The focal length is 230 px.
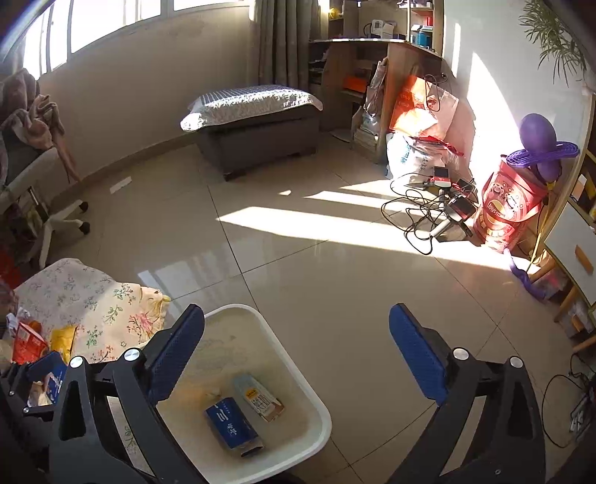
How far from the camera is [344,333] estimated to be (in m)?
0.53

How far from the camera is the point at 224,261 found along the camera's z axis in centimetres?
69.4

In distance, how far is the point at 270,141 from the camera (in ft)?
3.35

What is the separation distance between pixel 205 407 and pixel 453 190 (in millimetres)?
1147

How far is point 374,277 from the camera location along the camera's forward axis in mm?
644

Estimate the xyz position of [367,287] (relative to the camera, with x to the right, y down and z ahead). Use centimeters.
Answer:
(19.4, 12.5, 62.0)

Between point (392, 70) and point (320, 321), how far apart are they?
1112mm

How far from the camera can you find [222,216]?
0.85 meters

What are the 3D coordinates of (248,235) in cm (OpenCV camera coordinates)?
(-16.9, -2.9, 77.3)

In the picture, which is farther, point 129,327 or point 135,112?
point 135,112

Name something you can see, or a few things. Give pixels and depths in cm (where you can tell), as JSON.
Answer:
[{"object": "red bag", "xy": [507, 209]}, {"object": "bin", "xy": [320, 410], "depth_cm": 19.8}, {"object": "wooden shelf", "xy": [373, 67]}]

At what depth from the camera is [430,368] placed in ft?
0.21

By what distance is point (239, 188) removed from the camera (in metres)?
0.99

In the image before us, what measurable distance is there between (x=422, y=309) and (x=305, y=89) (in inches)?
61.04

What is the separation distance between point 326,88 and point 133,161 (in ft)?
4.89

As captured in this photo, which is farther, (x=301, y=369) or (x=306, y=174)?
(x=306, y=174)

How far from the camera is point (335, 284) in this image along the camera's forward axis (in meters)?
0.63

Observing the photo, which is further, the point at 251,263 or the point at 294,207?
the point at 294,207
